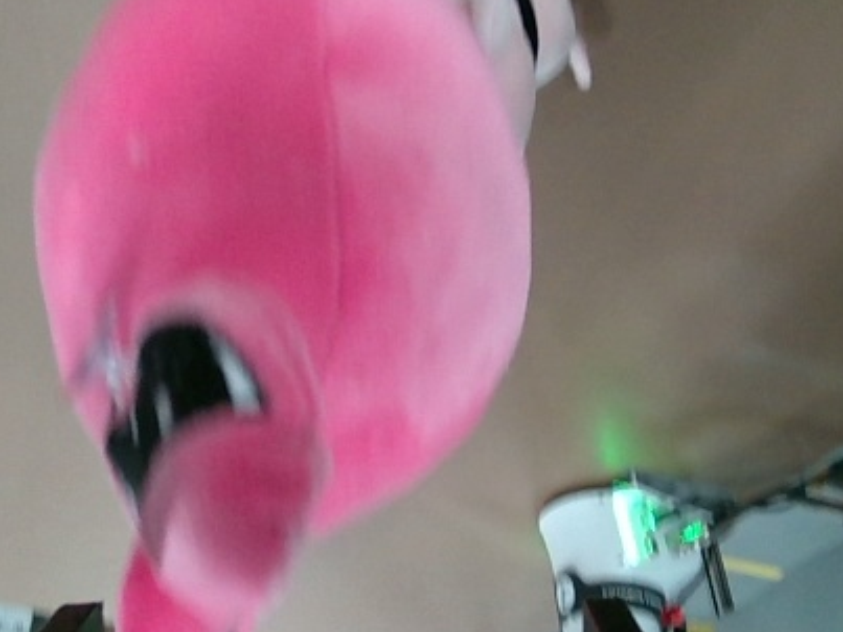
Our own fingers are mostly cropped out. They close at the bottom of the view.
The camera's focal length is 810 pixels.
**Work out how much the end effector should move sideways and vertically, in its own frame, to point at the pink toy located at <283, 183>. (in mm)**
It's 20 millimetres to the left and 89 millimetres up.

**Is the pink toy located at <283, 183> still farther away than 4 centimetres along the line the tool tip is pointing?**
Yes

